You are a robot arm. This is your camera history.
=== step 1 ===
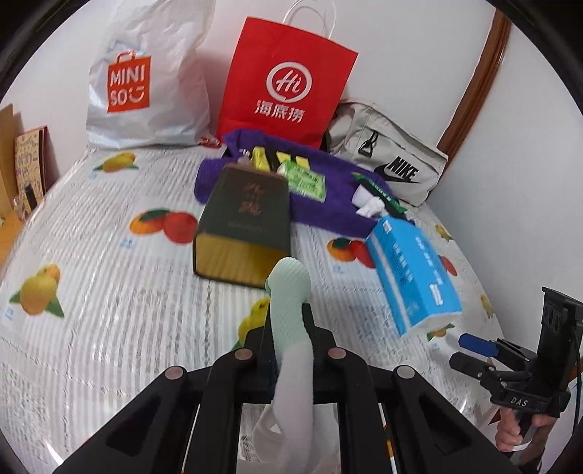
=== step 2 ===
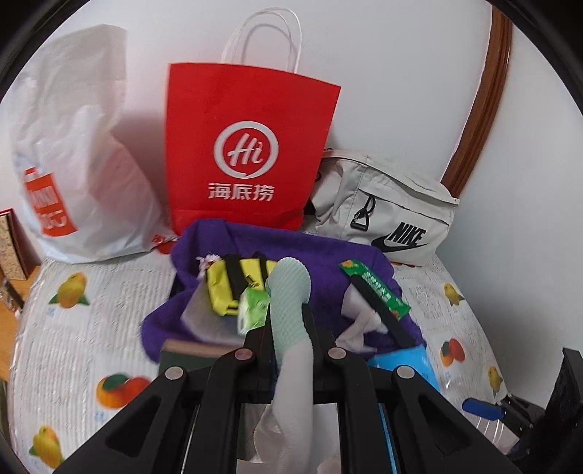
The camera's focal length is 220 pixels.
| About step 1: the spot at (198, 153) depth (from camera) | 346 mm |
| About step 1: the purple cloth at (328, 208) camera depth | 290 mm |
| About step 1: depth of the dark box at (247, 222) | 179 mm |
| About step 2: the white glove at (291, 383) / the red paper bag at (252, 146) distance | 281 mm |
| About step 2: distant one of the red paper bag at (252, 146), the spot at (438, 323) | the spot at (438, 323) |
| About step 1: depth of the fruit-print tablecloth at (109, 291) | 154 mm |
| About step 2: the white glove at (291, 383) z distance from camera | 64 mm |
